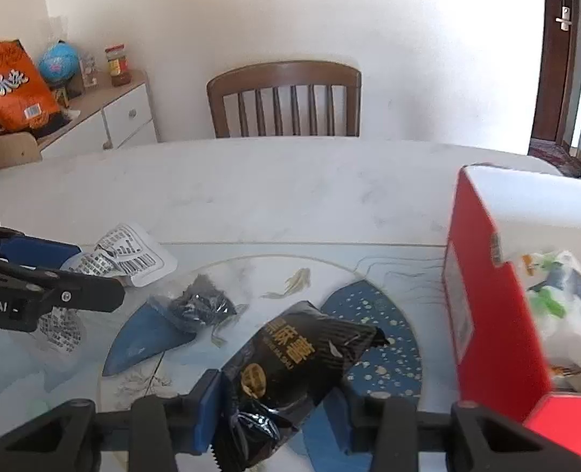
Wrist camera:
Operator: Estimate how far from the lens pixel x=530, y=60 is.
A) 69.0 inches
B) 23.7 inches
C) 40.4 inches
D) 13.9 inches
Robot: C
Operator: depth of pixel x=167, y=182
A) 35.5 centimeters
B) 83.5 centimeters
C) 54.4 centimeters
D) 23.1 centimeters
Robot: C
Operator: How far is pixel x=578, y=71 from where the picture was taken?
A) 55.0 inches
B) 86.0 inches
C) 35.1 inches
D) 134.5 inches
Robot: B
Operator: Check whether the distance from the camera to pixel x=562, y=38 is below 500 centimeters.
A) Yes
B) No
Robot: A
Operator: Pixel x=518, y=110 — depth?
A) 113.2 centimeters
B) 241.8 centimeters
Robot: A
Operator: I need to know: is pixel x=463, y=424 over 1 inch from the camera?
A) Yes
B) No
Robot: A
